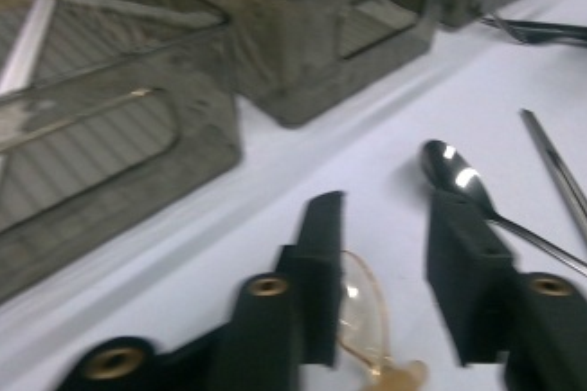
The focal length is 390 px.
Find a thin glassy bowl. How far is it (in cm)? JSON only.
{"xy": [362, 309], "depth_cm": 16.4}
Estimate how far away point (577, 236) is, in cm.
20.1
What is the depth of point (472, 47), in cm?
31.5
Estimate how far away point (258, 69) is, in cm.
21.5
